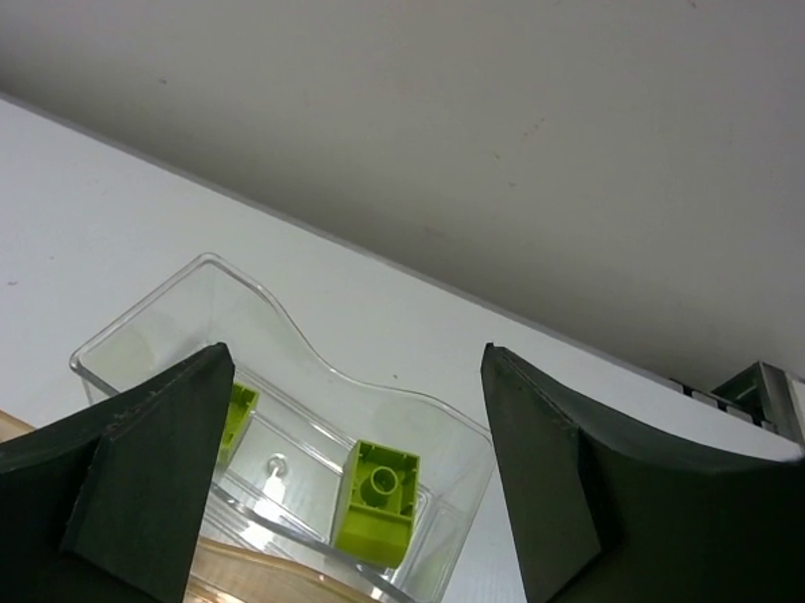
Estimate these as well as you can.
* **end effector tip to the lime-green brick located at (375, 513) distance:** 111 mm
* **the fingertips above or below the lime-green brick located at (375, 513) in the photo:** above
